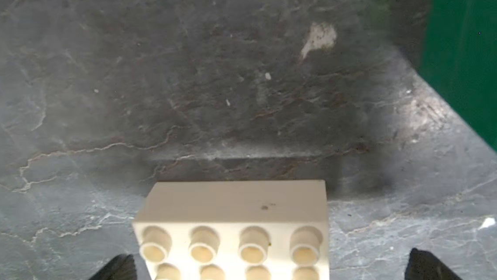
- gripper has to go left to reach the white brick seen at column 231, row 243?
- Yes.
